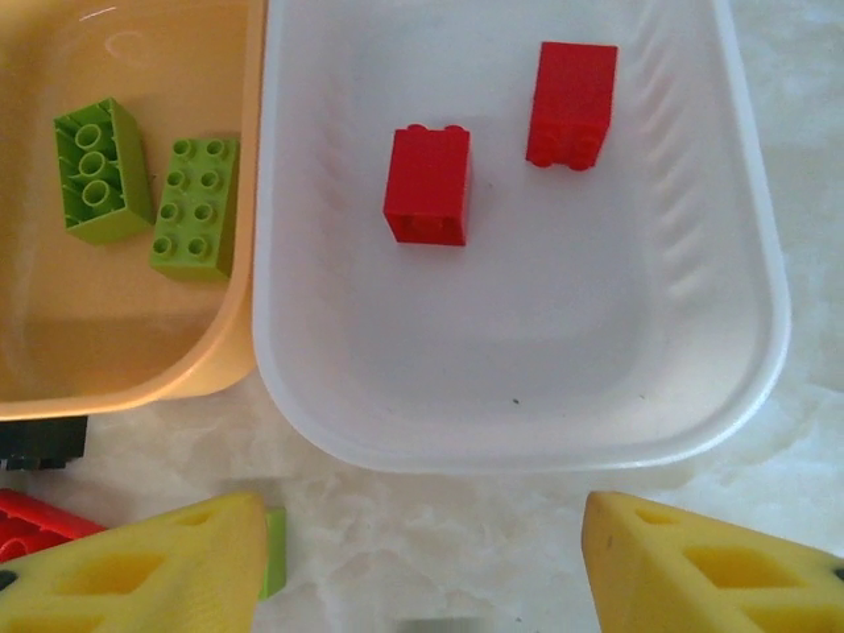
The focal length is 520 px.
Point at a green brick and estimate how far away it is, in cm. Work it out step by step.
Pixel: (107, 198)
Endpoints: (88, 106), (113, 240)
Span in pixels = sqrt((113 - 88)^2 + (240 - 106)^2) = 136 px
Actual span: about 6.7 cm
Depth = focal length * actual span / span in pixels = 520 * 6.7 / 136 = 25.6 cm
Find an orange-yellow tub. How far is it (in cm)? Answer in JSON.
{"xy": [100, 335], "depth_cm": 24.3}
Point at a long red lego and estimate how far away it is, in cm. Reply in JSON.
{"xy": [33, 526], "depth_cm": 20.8}
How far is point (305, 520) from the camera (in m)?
0.21
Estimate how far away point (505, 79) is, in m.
0.25
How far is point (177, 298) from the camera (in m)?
0.24
